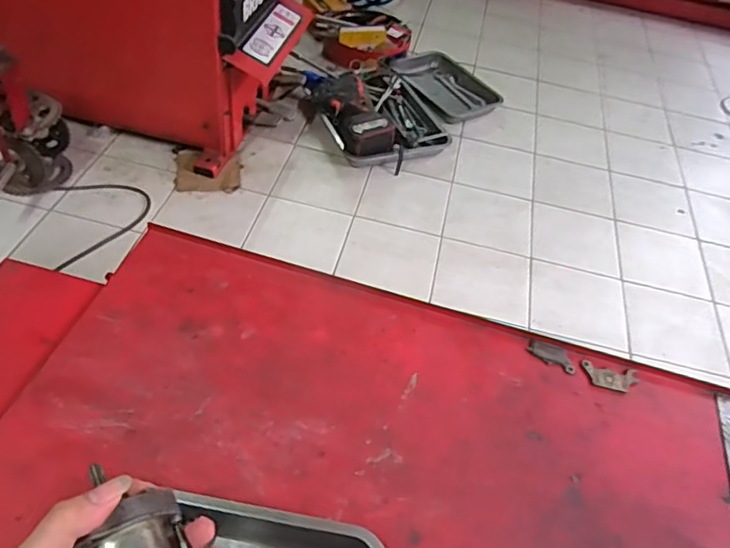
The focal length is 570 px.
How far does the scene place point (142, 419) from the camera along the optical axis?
71.3cm

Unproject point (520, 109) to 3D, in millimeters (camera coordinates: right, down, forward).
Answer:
(433, -455, 1594)

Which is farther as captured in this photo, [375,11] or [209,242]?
[375,11]

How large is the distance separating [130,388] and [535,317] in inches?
29.61

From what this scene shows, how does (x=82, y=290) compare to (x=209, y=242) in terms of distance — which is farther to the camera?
(x=209, y=242)

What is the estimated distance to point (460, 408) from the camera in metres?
0.777

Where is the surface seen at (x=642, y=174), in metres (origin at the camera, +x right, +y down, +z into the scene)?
(0.709, -0.253, 1.469)

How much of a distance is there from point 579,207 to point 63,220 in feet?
3.710

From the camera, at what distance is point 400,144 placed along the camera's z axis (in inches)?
52.95

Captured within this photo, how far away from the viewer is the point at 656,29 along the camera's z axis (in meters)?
2.008

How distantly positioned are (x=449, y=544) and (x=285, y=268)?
1.525ft

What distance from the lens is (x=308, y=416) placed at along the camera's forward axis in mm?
740

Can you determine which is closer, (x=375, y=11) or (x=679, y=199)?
(x=679, y=199)

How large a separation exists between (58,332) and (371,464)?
46.0 cm

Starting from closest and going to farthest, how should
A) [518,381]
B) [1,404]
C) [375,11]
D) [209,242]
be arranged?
[1,404]
[518,381]
[209,242]
[375,11]

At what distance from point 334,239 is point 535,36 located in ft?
3.751

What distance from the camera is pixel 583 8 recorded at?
2.065 m

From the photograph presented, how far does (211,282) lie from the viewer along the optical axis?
34.02 inches

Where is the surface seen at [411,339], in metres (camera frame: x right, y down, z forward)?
(0.068, 0.096, 0.841)

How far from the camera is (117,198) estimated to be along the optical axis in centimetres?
120.6

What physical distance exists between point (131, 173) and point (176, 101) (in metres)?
0.218

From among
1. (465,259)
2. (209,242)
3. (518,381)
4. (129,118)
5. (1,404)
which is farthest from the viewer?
(129,118)

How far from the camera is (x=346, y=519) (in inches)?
26.11
